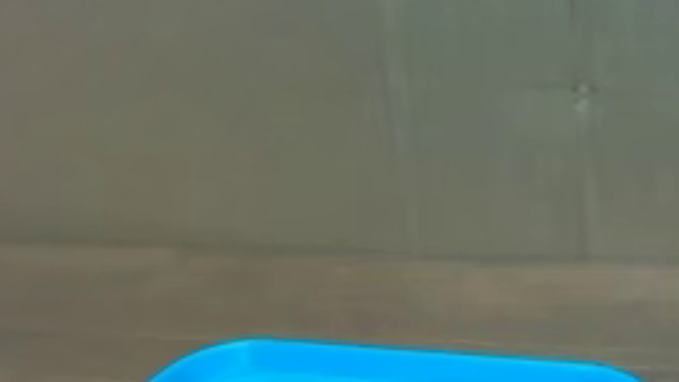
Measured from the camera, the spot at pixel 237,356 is 54 cm away.
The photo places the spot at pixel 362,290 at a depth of 64 cm.
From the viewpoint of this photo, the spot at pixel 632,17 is 56 cm away.
